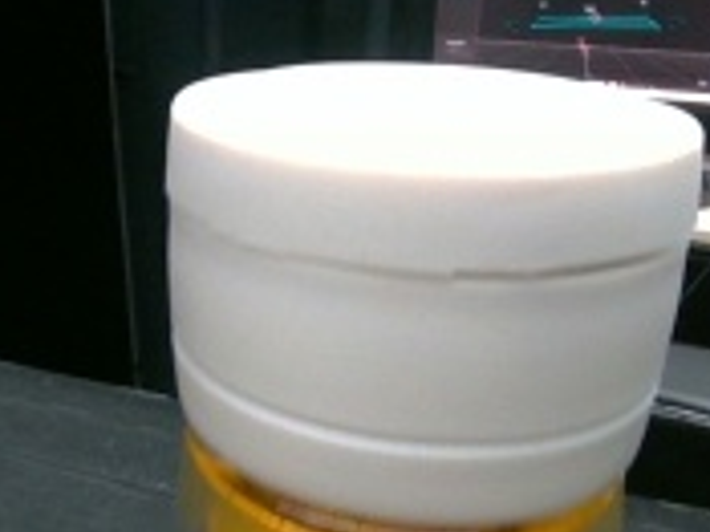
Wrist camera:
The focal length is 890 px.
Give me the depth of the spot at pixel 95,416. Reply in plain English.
That's 11.4 inches.

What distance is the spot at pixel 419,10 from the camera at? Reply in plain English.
I'd estimate 81.8 inches.

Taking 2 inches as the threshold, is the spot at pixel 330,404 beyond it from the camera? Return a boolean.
true

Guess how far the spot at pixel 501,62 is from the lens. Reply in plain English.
It's about 73.0 inches away.

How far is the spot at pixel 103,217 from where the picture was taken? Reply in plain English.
51.1 inches.

